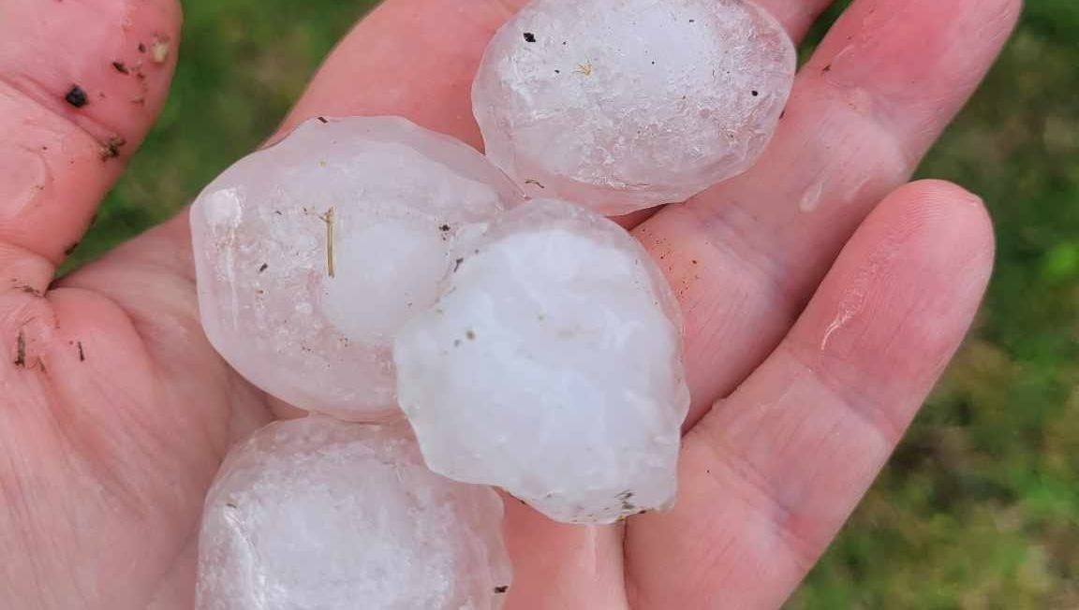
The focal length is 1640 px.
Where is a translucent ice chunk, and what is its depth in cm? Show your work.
Location: (333, 254)
Opposite edges: (233, 363), (444, 137)
Span in the image = √((444 − 233)² + (363 − 137)²) = 309 px
Actual span ≈ 3.9 cm
Depth = focal length × actual span ÷ span in the image = 1640 × 3.9 ÷ 309 = 20.7 cm
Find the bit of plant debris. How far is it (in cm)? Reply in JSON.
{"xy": [329, 241], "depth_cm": 20.7}
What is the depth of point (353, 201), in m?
0.208
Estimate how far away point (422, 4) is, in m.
0.245
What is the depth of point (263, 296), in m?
0.207
